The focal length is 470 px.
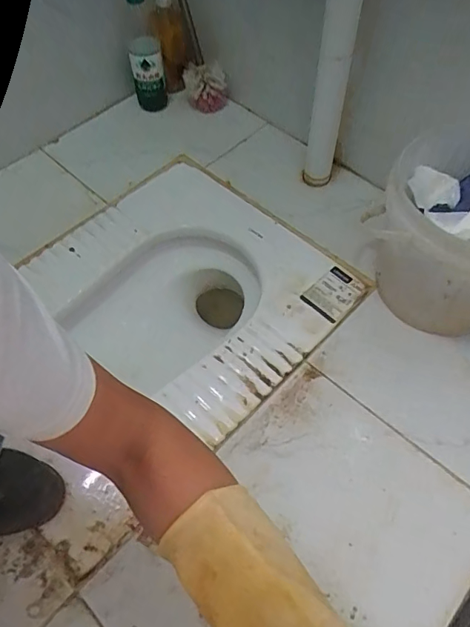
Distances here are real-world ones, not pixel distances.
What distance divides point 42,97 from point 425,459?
41.00 inches

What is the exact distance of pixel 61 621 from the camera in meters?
0.52

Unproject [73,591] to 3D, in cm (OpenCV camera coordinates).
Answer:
(-18.6, 32.0, 53.8)

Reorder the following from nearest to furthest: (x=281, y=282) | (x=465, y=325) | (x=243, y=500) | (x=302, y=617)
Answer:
(x=302, y=617), (x=243, y=500), (x=465, y=325), (x=281, y=282)

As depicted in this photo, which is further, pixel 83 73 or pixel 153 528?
pixel 83 73

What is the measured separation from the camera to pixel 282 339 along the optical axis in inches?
28.89

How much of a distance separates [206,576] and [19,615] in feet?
1.13

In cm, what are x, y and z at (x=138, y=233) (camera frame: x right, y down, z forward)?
(-18.1, -15.0, 87.2)

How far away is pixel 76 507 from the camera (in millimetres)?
599

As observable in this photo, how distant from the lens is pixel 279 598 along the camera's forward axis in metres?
0.29

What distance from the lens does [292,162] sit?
0.97 metres

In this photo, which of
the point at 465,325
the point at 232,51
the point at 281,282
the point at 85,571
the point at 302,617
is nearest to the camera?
the point at 302,617

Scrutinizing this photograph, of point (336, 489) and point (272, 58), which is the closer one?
point (336, 489)

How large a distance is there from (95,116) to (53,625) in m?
0.96

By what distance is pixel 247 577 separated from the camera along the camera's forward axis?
0.998 feet

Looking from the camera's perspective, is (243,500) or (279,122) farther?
(279,122)

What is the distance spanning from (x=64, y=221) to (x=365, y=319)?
1.914ft

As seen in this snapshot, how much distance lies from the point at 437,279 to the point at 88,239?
0.60 meters

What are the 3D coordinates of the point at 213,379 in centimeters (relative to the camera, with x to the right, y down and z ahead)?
(-3.3, 9.9, 69.6)

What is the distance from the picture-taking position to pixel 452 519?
573 millimetres

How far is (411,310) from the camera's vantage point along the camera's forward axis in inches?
28.43

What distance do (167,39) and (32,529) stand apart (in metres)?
1.02

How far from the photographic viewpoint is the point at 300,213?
0.91 meters
